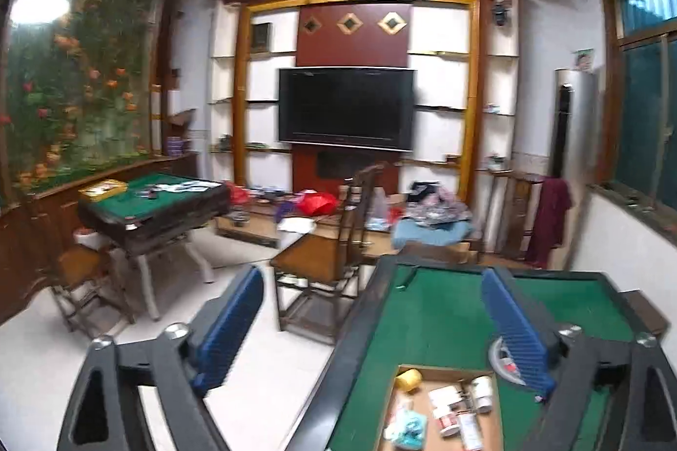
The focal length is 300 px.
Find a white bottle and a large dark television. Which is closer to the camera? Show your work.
White bottle: pixel (482, 388), depth ≈ 47.9 cm
Large dark television: pixel (345, 110), depth ≈ 255.2 cm
Compare the depths: 47.9 < 255.2
Closer to the camera: white bottle
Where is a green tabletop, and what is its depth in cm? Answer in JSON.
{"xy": [443, 310], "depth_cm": 79.6}
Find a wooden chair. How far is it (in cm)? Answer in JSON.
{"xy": [325, 261], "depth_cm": 156.9}
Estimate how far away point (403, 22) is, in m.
2.397
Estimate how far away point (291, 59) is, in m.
2.682
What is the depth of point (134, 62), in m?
2.170
